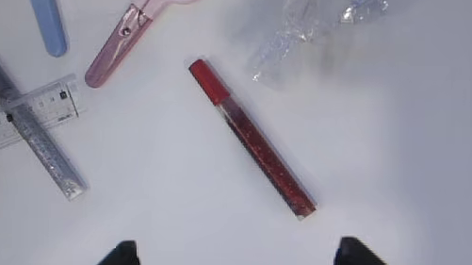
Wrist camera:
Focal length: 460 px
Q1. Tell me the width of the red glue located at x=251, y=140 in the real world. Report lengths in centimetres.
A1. 1.6 centimetres

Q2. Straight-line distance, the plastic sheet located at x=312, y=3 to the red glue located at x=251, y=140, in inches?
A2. 3.8 inches

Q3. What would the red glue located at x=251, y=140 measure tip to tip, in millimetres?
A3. 131 millimetres

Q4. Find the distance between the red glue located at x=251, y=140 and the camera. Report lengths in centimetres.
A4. 31.6 centimetres

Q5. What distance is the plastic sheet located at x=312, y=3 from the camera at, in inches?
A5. 11.8 inches

